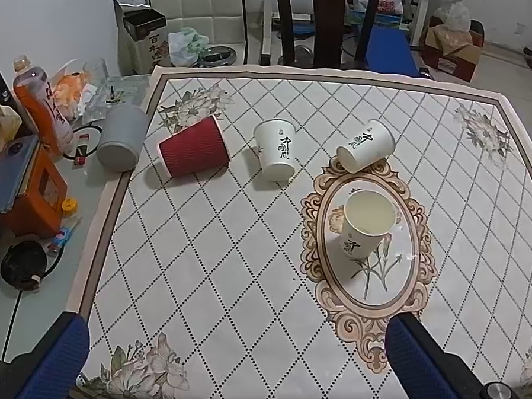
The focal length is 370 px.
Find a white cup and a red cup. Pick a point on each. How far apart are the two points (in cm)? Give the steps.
White cup: pixel (372, 144), depth: about 58.2 cm
Red cup: pixel (197, 150), depth: about 59.1 cm
Offset across the image: about 29.5 cm
Depth offset = 59.1 - 58.2 = 0.9 cm
Distance = sqrt(offset across the image^2 + depth offset^2) = sqrt(29.5^2 + 0.9^2) = 29.5 cm
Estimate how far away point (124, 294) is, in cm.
51.4
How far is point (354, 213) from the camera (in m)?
0.467
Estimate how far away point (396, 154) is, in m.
0.640
